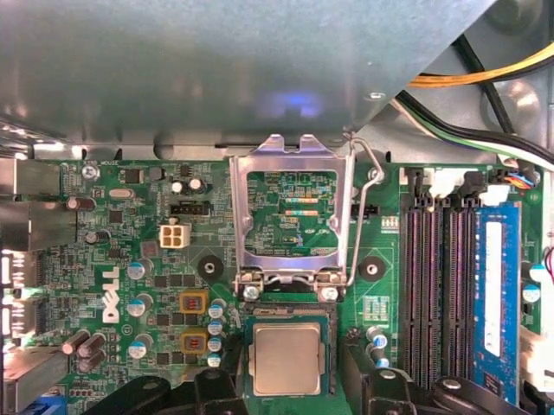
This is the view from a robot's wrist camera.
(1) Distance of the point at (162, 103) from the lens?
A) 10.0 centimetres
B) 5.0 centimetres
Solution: A
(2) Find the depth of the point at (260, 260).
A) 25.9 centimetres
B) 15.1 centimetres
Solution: B
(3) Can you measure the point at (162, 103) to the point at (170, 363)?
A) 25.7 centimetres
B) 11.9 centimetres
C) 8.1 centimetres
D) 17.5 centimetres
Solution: B
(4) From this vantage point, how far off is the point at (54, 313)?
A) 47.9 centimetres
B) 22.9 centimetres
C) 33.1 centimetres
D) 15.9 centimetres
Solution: D
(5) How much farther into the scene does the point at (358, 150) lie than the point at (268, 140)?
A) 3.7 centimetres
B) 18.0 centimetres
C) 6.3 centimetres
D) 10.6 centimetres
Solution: A
